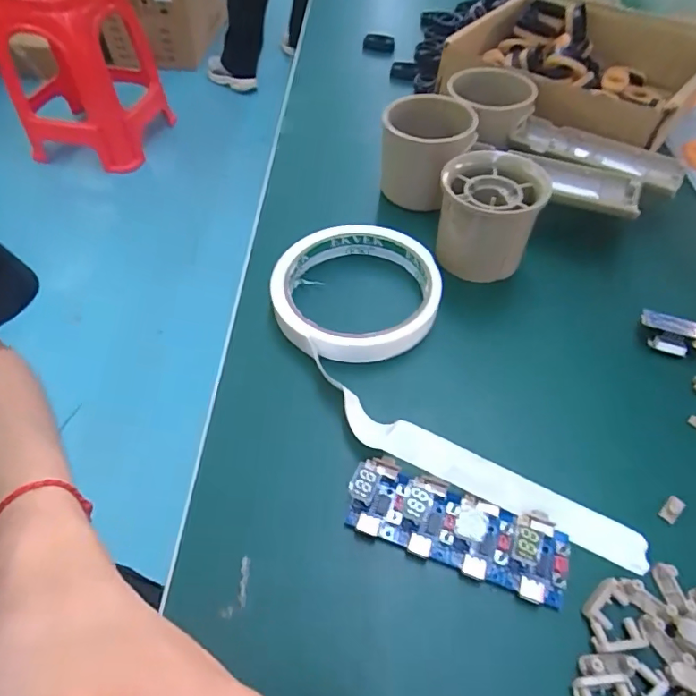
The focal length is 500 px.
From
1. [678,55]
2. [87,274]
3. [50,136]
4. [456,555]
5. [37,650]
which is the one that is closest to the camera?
[37,650]

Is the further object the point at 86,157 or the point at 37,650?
the point at 86,157

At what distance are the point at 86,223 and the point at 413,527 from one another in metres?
1.85

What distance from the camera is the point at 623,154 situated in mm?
325

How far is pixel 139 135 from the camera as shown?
1438 millimetres

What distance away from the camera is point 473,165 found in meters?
0.29

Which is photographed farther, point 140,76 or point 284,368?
point 140,76

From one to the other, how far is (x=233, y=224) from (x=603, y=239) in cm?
165.5

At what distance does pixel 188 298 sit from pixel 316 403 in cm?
173.6

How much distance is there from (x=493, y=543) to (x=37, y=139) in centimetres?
168.5

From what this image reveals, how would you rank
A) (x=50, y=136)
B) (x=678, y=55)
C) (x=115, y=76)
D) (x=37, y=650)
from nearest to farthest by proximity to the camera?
1. (x=37, y=650)
2. (x=678, y=55)
3. (x=50, y=136)
4. (x=115, y=76)

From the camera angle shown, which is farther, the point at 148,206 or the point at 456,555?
the point at 148,206

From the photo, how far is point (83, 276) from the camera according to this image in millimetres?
1854

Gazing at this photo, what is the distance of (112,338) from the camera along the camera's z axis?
76.29 inches

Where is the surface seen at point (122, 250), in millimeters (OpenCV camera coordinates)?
(-812, -351, 1767)

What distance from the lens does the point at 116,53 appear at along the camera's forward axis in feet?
5.52

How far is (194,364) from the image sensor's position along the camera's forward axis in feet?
6.44

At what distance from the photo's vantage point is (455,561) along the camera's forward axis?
0.656 feet

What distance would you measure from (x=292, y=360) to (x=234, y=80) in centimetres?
172.4

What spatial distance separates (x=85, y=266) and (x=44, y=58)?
67.4 centimetres

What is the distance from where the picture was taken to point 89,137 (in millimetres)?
1375

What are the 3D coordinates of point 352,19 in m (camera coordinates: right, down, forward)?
(0.005, -0.487, 0.735)

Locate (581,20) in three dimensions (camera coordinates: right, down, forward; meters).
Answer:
(0.191, -0.270, 0.414)
